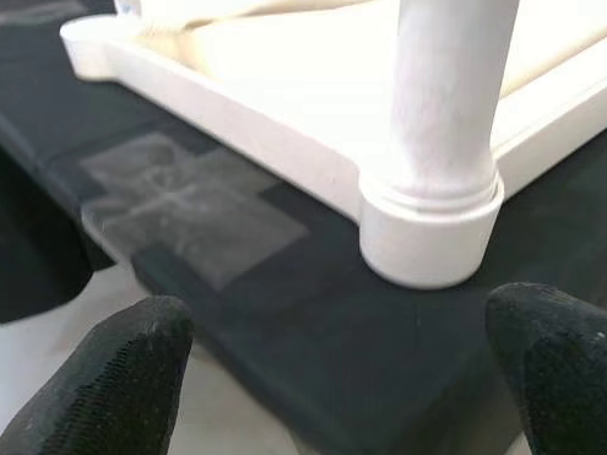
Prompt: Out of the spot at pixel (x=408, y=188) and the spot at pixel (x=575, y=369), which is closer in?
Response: The spot at pixel (x=575, y=369)

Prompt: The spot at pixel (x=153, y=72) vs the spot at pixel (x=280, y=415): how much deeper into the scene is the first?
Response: 18.7 centimeters

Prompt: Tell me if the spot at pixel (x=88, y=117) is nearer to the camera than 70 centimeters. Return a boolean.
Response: True

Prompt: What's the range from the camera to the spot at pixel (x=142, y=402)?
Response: 7.5 centimeters

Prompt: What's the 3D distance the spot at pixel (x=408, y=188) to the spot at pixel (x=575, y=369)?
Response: 12.7 centimeters

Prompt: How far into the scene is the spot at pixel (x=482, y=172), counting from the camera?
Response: 18.9 centimeters

